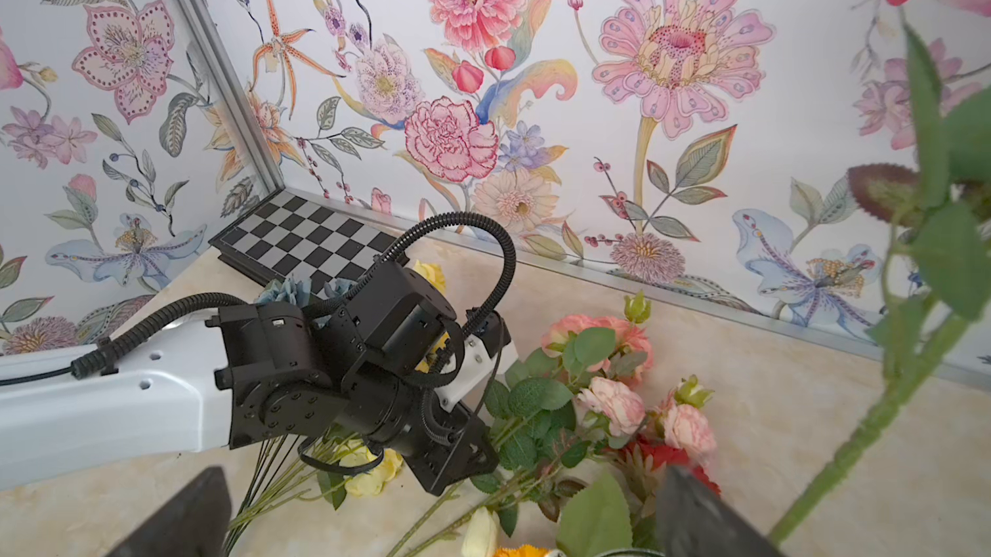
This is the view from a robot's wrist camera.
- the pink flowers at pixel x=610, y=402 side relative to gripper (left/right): right
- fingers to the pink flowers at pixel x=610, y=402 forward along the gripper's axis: 24.1 cm
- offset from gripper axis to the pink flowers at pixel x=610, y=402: right 15.2 cm, down 21.1 cm
